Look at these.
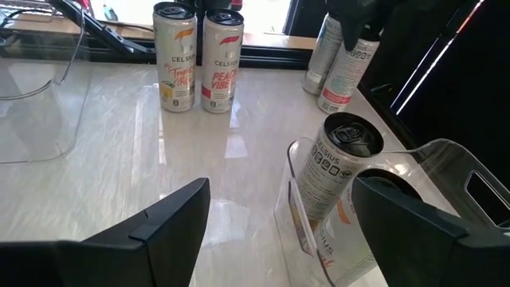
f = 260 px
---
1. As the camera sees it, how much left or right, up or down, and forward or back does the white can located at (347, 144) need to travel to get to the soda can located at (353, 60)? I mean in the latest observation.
3.2 in right, 5.5 in up and 8.3 in forward
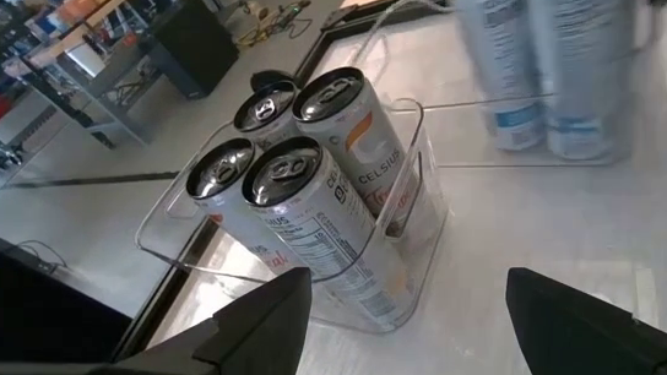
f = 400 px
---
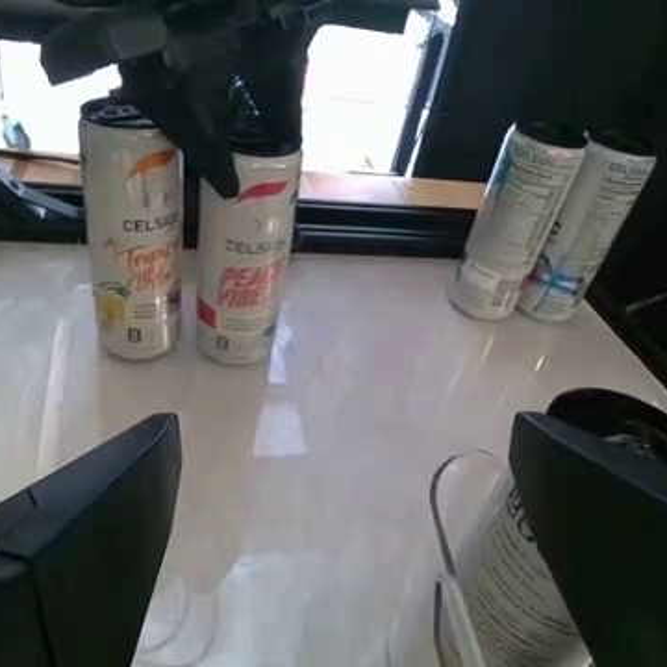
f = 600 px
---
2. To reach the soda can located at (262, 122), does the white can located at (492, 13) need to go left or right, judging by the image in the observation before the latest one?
left
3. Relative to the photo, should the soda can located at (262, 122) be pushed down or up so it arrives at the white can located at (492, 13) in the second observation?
up
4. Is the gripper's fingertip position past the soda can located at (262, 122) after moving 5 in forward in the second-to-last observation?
nope
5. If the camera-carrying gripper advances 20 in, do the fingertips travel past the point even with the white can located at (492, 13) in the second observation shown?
yep
